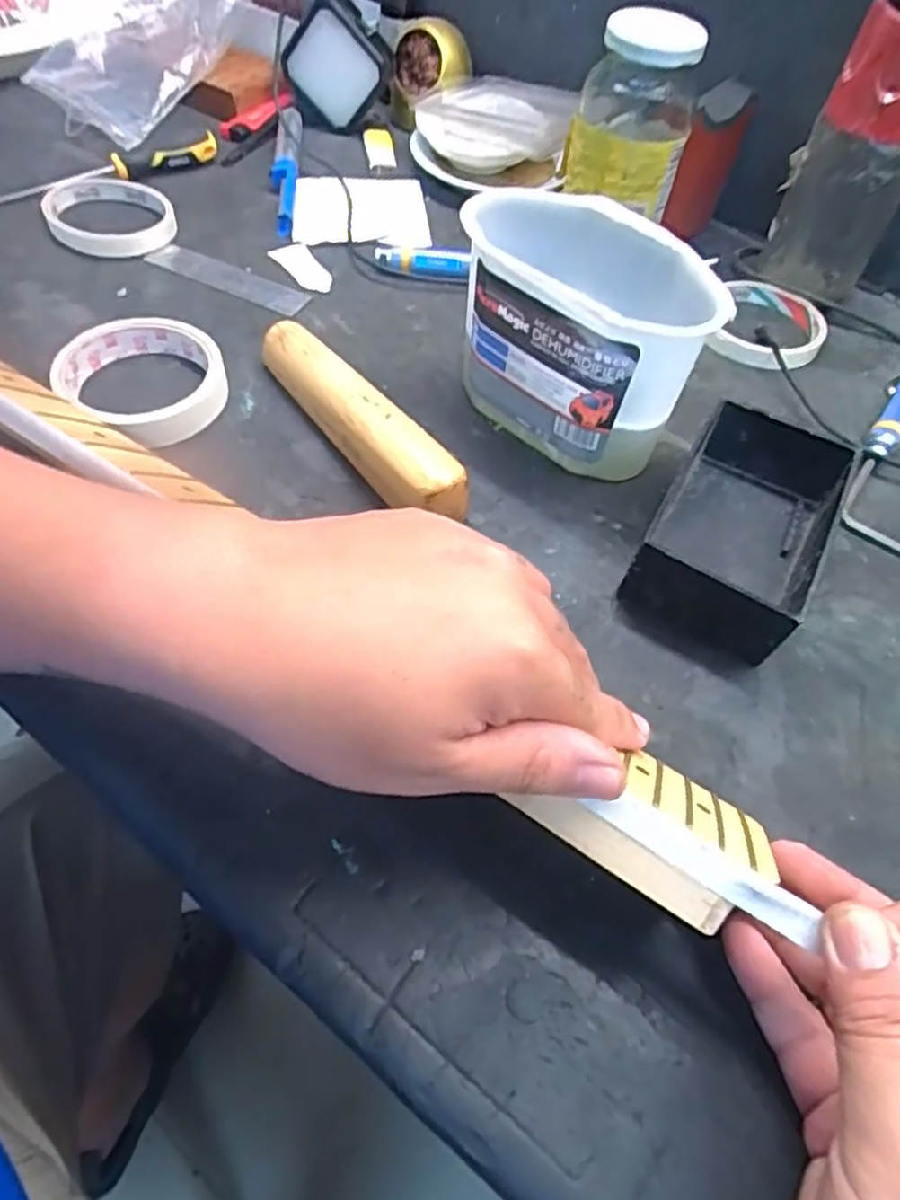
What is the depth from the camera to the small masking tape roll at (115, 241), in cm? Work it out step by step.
Edges: (43, 219), (176, 219)
Real size across the line of sight ≈ 9.2 cm
Size in pixels = 176 - 43 = 133 px
Focal length ≈ 700 px
Distance = focal length × real size / size in pixels = 700 × 9.2 / 133 = 48.4 cm
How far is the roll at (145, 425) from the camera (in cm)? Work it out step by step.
Edges: (49, 382), (228, 382)
Real size across the line of sight ≈ 10.1 cm
Size in pixels = 228 - 49 = 179 px
Distance = focal length × real size / size in pixels = 700 × 10.1 / 179 = 39.5 cm
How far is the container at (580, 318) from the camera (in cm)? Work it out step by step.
Edges: (597, 196), (597, 480)
Real size across the line of sight ≈ 15.3 cm
Size in pixels = 480 - 196 = 284 px
Distance = focal length × real size / size in pixels = 700 × 15.3 / 284 = 37.7 cm
